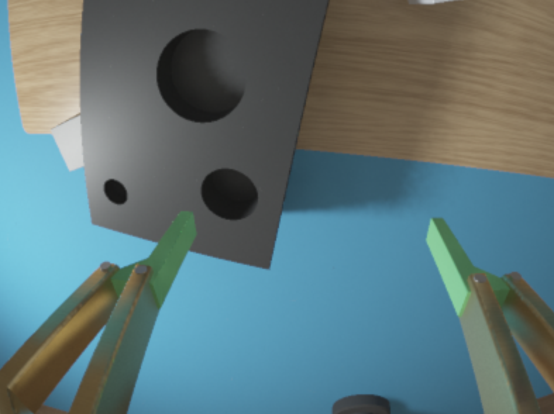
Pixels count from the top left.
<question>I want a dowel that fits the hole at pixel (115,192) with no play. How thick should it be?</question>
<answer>20 millimeters</answer>
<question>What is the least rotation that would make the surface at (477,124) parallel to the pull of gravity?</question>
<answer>90 degrees</answer>
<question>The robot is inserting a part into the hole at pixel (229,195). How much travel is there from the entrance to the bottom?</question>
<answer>24 millimeters</answer>
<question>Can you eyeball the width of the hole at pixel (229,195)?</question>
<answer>37 millimeters</answer>
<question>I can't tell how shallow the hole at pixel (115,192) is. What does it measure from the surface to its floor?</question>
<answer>12 millimeters</answer>
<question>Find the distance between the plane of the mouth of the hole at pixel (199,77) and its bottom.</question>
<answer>21 millimeters</answer>
